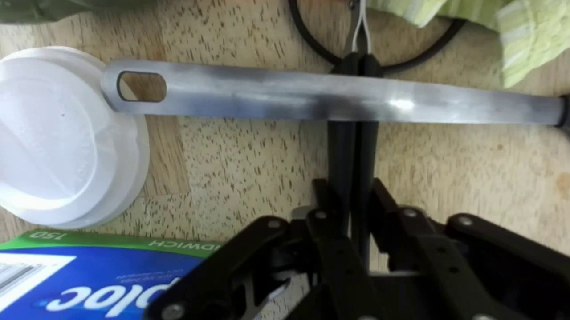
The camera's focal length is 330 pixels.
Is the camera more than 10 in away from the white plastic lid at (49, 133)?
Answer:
No.
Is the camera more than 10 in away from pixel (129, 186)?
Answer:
No.
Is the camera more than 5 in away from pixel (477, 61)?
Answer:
Yes.
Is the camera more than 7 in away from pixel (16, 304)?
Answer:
No.
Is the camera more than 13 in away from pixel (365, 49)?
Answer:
No.
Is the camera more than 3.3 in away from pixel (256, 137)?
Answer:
Yes.
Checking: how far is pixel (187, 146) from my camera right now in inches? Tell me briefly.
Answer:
The camera depth at pixel (187, 146) is 6.8 in.
